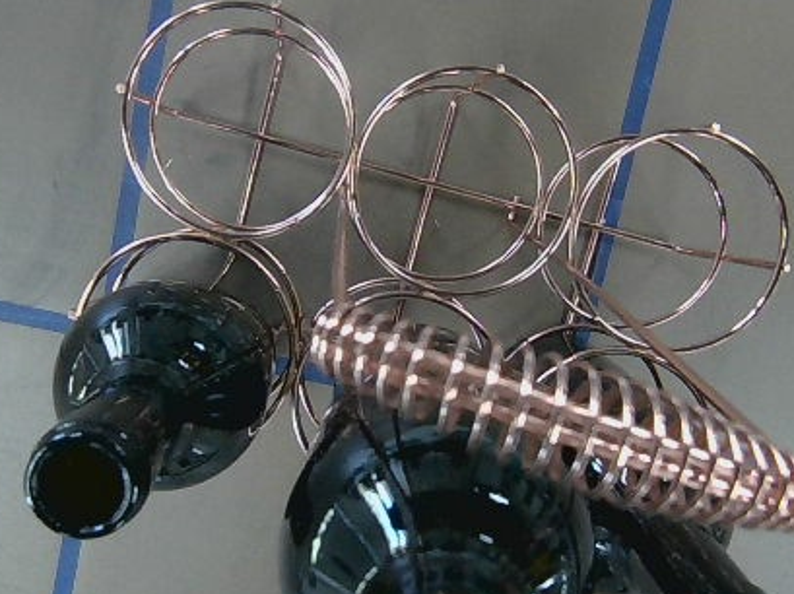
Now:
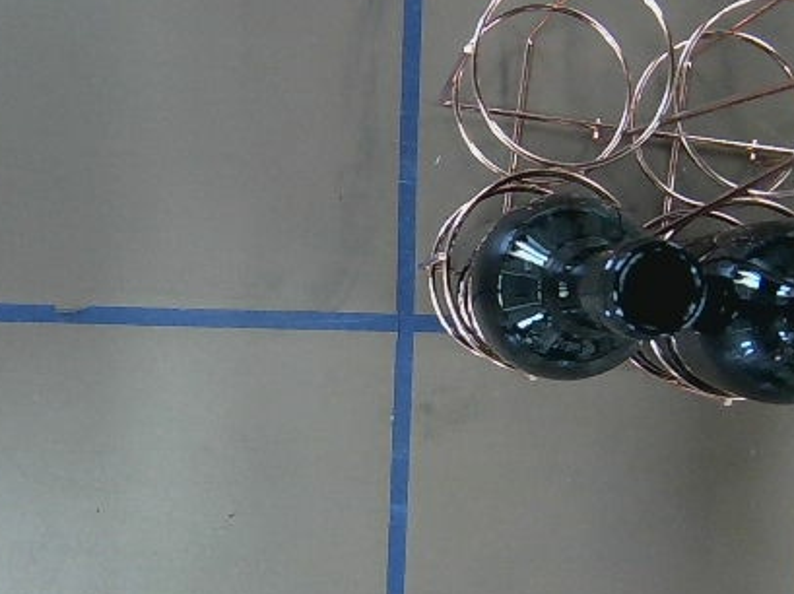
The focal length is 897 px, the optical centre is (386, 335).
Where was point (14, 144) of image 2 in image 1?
out of view
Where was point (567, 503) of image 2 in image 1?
[255, 547]
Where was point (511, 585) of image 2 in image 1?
out of view
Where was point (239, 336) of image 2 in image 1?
out of view
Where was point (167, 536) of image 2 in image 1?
out of view
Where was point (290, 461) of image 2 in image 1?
out of view
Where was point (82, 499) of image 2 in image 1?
out of view
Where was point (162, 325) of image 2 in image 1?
out of view
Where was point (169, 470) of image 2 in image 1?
out of view
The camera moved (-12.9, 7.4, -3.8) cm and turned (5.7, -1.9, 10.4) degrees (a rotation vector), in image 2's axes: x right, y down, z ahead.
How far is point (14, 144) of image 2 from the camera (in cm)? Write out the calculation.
In image 1: out of view, so can't triangulate
Depth by eye ≈ 48.0 cm
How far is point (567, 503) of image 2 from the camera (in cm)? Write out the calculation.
In image 1: (255, 547)
Lens distortion: small
With the camera's turn undone = (255, 547) rotated by (-5.7, 1.9, -10.4) degrees = (331, 661)
Parallax in x = 331 − 567 = -236 px
Pixels from centre = 331 − 386 = -55 px
Depth = (focal length × move right − pixels from centre × move ahead) ÷ parallax = (897 × (-12.9) − (-55) × (-3.8)) ÷ (-236) = (-11571.3 − 209) ÷ (-236) = -11780.3 ÷ (-236) = 49.9 cm
